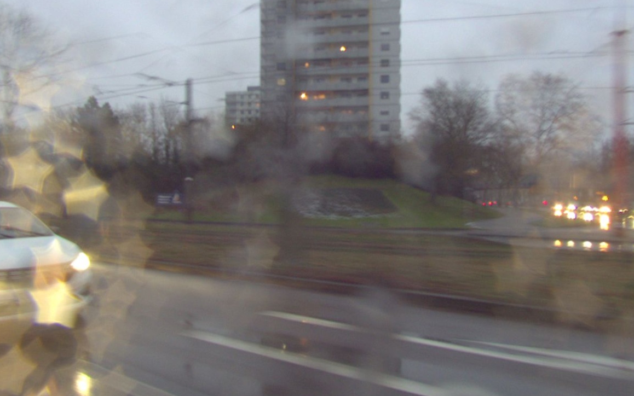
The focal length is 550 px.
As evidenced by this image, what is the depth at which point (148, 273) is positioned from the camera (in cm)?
1135

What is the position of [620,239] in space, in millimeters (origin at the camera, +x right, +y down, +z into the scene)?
(14973, 2015, 28075)

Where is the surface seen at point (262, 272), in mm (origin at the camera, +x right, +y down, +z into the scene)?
(-1018, 1349, 10141)

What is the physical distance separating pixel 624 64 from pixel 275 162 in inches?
1403

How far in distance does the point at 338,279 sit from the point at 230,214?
40949mm

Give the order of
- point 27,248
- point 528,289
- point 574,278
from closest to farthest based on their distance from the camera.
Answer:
point 27,248, point 528,289, point 574,278

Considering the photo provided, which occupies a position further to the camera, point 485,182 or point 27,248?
point 485,182

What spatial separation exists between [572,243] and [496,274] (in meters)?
18.2

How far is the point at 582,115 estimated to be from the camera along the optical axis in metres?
77.7

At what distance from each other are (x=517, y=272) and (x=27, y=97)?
16.2 meters

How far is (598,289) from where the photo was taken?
329 inches

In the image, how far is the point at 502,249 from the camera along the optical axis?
1943 cm

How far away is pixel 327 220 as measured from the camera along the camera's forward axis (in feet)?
149

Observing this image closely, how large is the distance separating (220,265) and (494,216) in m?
49.8

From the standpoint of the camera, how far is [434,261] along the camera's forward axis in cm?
1384

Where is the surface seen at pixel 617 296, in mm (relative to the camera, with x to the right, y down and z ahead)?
(3938, 1252, 7464)

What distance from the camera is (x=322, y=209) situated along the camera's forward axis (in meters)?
49.2

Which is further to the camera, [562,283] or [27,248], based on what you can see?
[562,283]

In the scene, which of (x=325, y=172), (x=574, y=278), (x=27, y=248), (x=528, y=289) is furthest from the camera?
(x=325, y=172)

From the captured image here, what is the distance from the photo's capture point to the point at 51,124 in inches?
2520

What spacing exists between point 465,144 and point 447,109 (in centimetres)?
352

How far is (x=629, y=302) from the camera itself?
23.2ft

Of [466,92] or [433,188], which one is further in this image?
[466,92]
